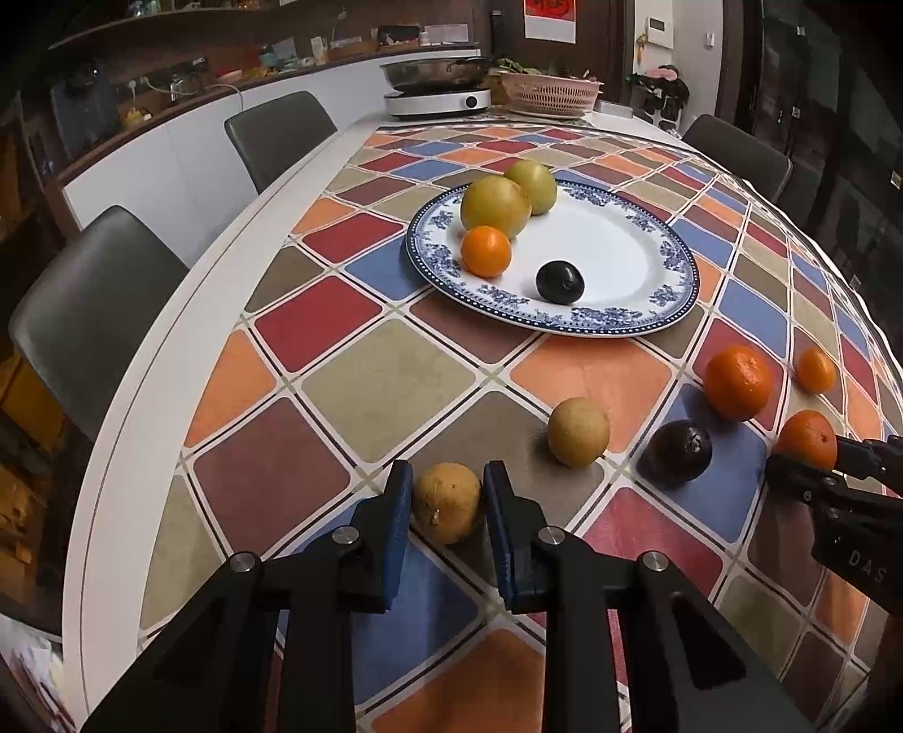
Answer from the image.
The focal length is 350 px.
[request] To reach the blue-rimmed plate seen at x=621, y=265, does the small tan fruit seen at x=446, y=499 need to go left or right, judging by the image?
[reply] right
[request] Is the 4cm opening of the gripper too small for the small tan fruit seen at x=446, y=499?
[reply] No.
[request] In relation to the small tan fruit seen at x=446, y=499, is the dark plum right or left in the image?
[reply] right
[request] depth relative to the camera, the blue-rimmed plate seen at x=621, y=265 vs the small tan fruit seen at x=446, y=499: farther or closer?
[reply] farther
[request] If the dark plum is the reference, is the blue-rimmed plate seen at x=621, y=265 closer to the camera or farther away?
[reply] farther
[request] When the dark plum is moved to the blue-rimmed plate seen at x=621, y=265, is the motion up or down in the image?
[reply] up
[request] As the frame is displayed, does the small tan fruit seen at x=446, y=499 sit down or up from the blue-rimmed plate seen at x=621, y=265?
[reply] down
